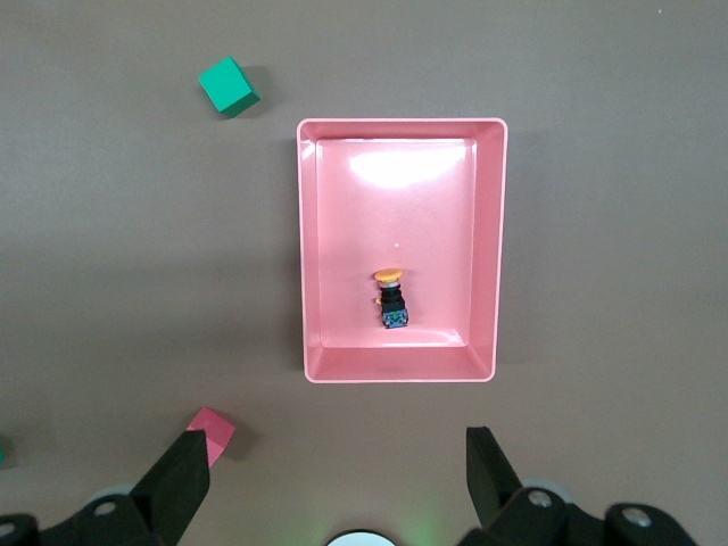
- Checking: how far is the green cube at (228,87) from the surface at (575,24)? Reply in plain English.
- roughly 17.7 inches
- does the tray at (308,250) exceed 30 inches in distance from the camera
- No.
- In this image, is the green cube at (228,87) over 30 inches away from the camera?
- No.
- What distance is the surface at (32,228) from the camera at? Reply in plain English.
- I'd estimate 24.3 inches.
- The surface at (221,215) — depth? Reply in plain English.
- 24.2 inches.
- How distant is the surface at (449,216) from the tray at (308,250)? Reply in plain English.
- 7.9 inches
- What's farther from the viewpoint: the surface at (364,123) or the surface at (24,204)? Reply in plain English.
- the surface at (24,204)
